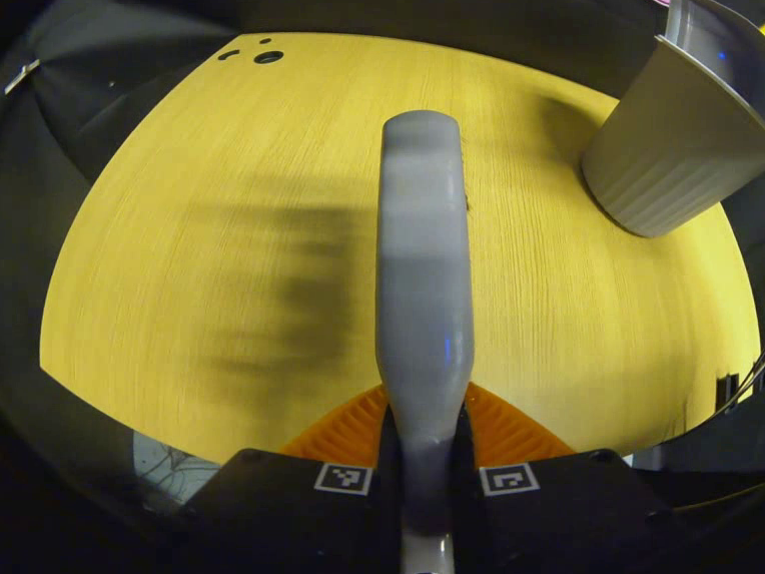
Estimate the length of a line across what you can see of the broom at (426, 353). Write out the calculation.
Physical span ≈ 3.2 cm
Edge pixels: (376, 353), (474, 353)
Apparent span = 474 − 376 = 98 px
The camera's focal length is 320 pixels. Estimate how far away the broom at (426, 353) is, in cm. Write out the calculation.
Distance = focal length × physical span ÷ apparent span = 320 × 3.2 ÷ 98 = 10.4 cm
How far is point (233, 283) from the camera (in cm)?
24.5
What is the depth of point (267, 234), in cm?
27.4
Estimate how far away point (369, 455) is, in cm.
7.6
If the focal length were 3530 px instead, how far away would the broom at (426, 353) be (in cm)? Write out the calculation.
Distance = focal length × physical span ÷ apparent span = 3530 × 3.2 ÷ 98 = 115.3 cm
